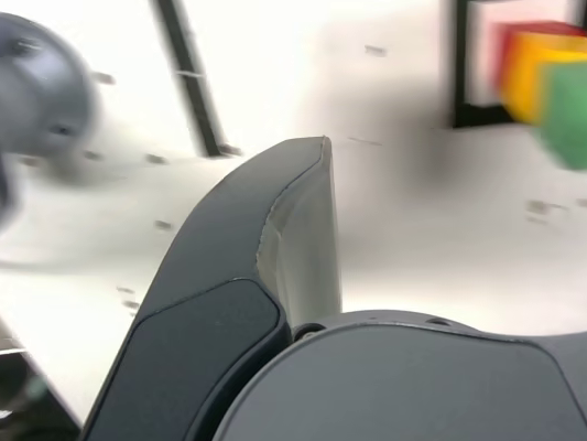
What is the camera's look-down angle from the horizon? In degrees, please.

52

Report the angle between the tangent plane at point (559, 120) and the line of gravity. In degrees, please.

3

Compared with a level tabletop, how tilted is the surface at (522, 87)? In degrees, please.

87

